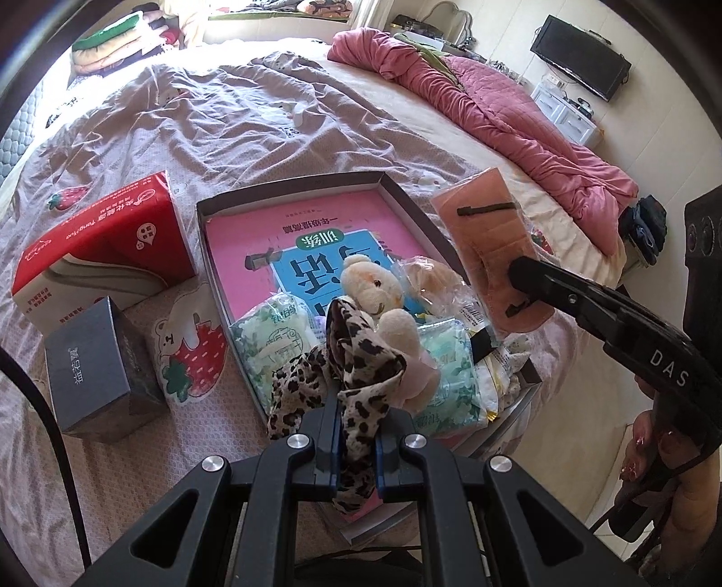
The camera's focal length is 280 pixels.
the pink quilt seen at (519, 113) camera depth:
56 cm
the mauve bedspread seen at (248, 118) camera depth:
36 cm
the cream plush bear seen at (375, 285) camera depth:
20 cm
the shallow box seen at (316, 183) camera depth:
28 cm
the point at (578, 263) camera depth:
43 cm
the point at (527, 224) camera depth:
39 cm
